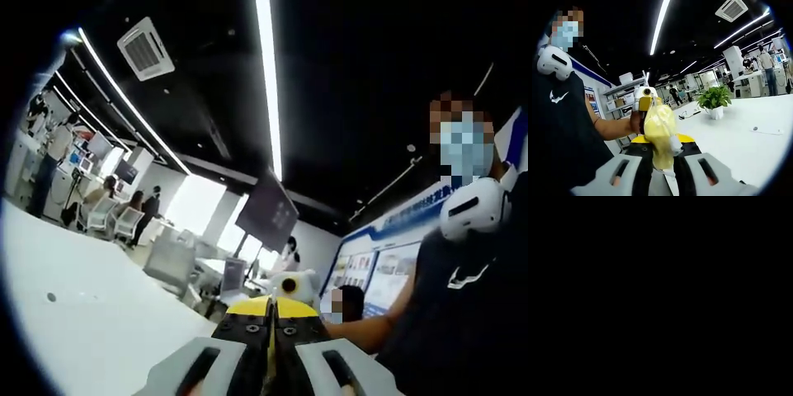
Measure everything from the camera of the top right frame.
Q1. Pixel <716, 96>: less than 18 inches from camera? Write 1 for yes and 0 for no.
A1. 0

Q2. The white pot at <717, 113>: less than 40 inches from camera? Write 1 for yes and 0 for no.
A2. 1

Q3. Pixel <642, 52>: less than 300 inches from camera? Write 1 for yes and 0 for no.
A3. 1

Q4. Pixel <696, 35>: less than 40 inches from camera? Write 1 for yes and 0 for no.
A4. 0

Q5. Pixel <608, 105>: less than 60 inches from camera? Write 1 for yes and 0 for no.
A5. 0

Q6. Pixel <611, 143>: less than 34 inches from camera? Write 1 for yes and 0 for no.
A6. 0

